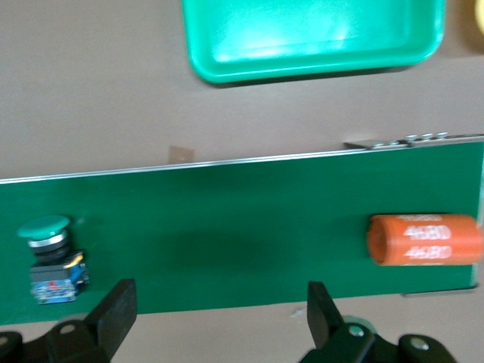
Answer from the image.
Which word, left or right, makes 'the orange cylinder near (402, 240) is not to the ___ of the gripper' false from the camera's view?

Right

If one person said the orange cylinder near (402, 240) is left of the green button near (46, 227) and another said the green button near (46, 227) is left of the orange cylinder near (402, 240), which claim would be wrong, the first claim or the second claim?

The first claim

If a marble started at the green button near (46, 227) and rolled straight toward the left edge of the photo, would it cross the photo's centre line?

No

